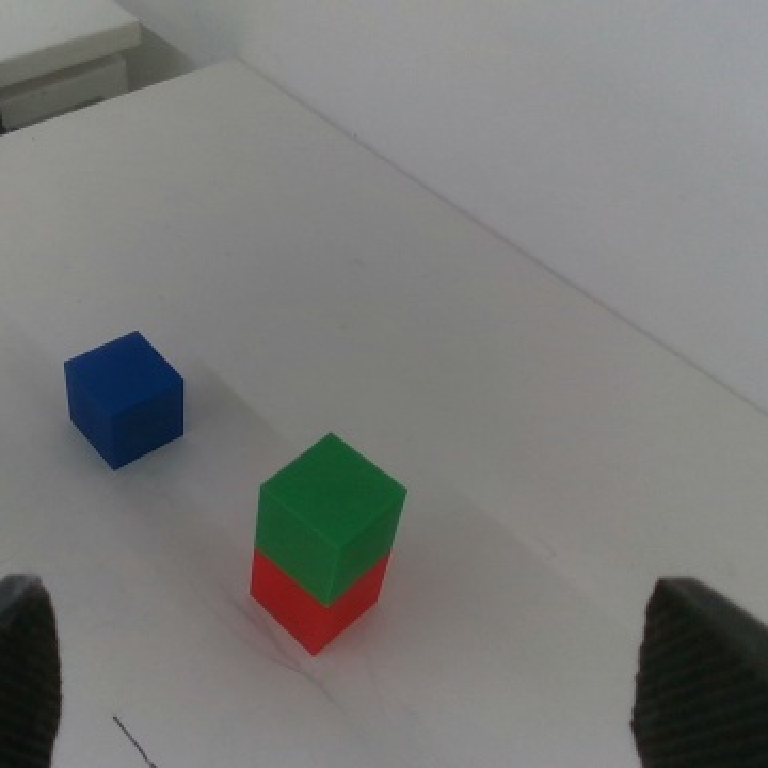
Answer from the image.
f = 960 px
Query: Along the approach axis only, how far from the fingertips to the green cube near (329,500) (cm)? Answer in a sentence.
Result: The along-axis distance from the fingertips to the green cube near (329,500) works out to 29.0 cm.
Query: Which way is the blue cube near (124,387) from the gripper, left or right? Answer in a sentence.
Result: With respect to the fingers, the blue cube near (124,387) is located on the left.
Query: How far forward, along the gripper's axis, is the blue cube near (124,387) from the tips of the jaws (cm)? Answer in a sentence.
Result: Projected onto the approach axis, the distance from the fingertips to the blue cube near (124,387) comes to 40.8 cm.
